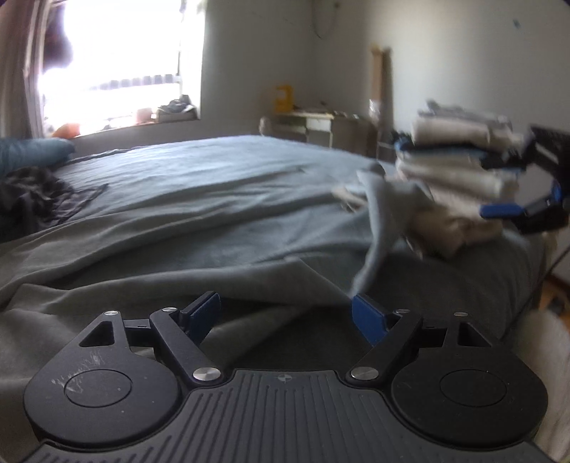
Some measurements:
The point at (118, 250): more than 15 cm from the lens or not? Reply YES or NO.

YES.

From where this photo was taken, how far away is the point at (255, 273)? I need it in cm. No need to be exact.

Approximately 21 cm.

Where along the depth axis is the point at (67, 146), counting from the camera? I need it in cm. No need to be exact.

Approximately 101 cm.

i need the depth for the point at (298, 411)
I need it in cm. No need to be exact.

Approximately 5 cm.

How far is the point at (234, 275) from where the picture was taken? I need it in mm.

Approximately 207 mm.

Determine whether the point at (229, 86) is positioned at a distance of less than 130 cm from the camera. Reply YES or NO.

NO.

